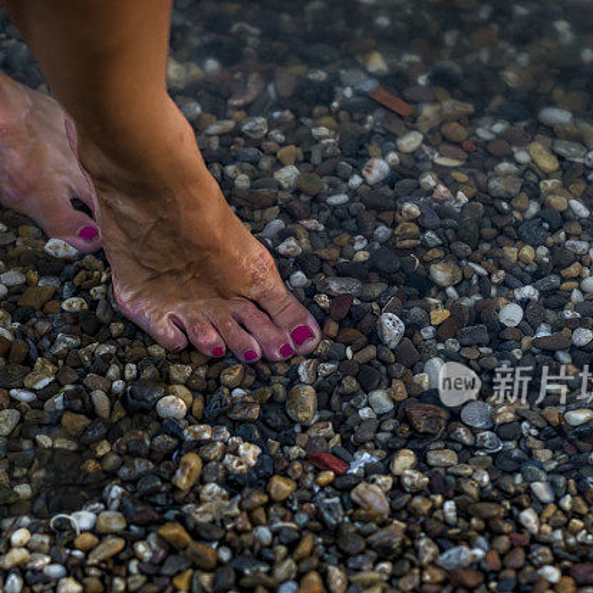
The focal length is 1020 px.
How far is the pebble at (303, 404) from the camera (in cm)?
214.8
